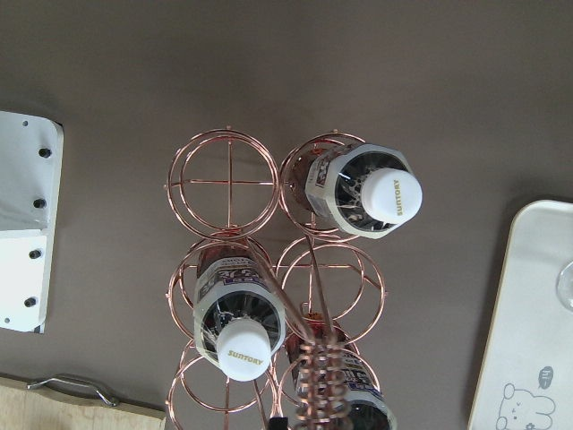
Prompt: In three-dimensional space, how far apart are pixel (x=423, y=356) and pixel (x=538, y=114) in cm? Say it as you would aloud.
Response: Thirty centimetres

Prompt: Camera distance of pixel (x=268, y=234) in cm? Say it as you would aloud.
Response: Forty-nine centimetres

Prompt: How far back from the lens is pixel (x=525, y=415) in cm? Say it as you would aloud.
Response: Forty-nine centimetres

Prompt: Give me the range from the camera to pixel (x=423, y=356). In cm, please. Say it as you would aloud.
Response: Forty-nine centimetres

